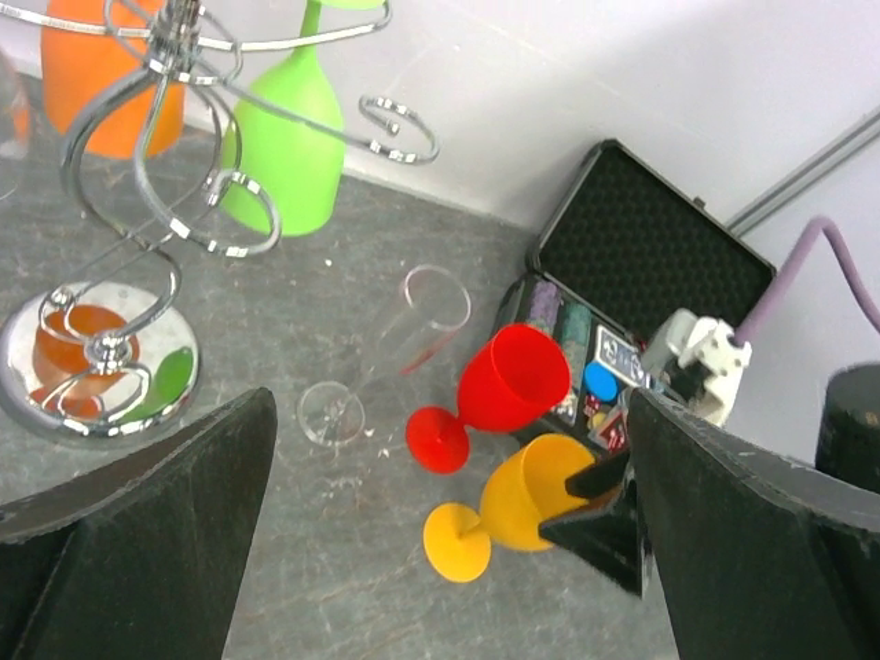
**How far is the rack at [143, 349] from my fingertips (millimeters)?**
Around 423 mm, I'd say.

